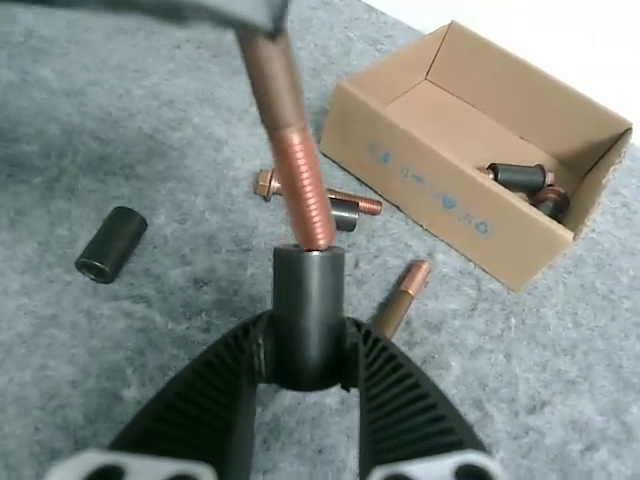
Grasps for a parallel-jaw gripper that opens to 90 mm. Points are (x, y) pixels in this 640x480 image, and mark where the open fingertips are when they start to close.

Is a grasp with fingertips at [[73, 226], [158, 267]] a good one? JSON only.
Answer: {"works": true}

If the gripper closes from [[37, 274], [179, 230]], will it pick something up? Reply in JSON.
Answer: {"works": false, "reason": "slips"}

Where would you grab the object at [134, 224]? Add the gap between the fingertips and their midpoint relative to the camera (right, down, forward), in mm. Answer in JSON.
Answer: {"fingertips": [[73, 235], [156, 258]], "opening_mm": 40, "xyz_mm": [-103, 3, 215]}

